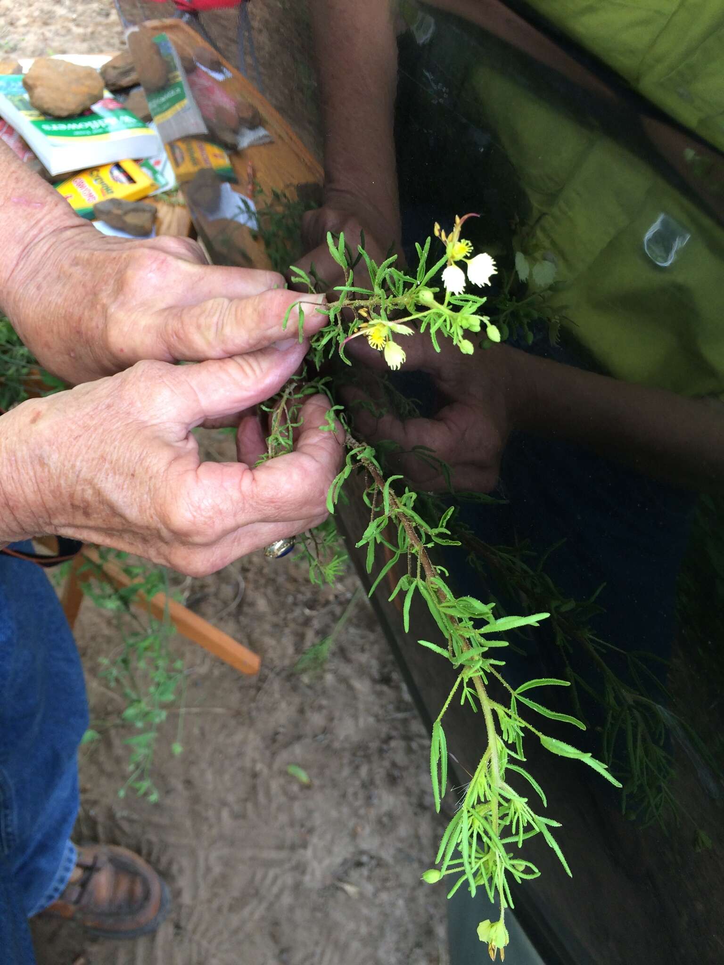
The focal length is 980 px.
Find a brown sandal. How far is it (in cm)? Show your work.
Pixel: (113, 894)
Edge pixels: (66, 886), (170, 902)
Size in the image = sqrt((170 - 66)^2 + (902 - 886)^2) = 105 px
True size ≈ 11.3 cm
Distance = focal length * true size / size in the image = 980 * 11.3 / 105 = 105.5 cm
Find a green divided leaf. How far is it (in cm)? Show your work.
Pixel: (577, 756)
Edge pixels: (540, 736), (621, 785)
Size in the image = sqrt((621 - 540)^2 + (785 - 736)^2) = 95 px
True size ≈ 4.0 cm
Distance = focal length * true size / size in the image = 980 * 4.0 / 95 = 41.3 cm
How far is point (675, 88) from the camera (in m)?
0.389
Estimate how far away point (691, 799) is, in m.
0.439
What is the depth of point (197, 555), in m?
0.599
